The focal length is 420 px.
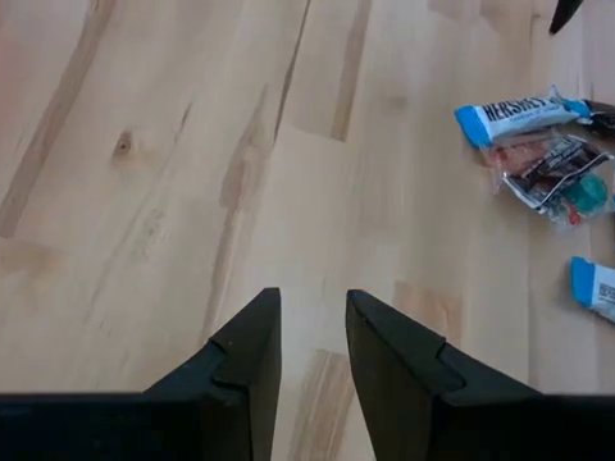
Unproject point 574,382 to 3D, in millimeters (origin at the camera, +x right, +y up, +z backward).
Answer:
(157, -90, -254)

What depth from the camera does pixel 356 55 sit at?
29.0cm

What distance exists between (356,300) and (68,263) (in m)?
0.170

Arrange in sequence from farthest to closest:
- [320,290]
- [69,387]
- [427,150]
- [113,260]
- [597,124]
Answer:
[597,124]
[427,150]
[320,290]
[113,260]
[69,387]

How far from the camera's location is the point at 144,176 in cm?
22.7

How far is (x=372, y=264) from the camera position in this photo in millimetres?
245

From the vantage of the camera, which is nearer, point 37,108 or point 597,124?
point 37,108

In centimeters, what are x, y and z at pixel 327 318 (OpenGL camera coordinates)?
(1.1, -4.8, -22.9)

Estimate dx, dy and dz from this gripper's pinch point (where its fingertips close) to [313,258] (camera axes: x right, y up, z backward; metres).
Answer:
(0.001, 0.004, -0.128)

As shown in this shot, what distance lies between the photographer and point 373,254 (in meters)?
0.247

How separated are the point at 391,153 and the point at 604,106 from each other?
171 millimetres

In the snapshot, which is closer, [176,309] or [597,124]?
[176,309]

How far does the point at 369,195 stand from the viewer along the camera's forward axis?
0.259 meters

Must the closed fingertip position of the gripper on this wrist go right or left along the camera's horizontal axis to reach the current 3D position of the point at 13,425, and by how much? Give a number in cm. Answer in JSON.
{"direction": "left", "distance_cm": 2.7}

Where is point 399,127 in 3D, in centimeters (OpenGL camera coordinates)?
(6.0, 6.8, -28.0)

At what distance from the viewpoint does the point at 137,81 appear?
9.61 inches

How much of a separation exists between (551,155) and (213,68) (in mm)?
224

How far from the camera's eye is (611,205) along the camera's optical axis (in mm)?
303

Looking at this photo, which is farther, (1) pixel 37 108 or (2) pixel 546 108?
(2) pixel 546 108

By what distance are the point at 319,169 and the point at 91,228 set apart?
134 millimetres

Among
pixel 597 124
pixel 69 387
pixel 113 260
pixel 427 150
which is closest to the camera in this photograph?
pixel 69 387

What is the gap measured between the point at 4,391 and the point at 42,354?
26 mm

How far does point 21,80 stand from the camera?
226 mm

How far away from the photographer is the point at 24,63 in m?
0.230

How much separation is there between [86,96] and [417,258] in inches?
8.54

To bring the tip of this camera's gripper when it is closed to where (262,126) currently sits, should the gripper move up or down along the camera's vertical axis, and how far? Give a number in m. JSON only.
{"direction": "up", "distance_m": 0.084}

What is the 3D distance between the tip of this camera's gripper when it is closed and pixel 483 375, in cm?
5.1
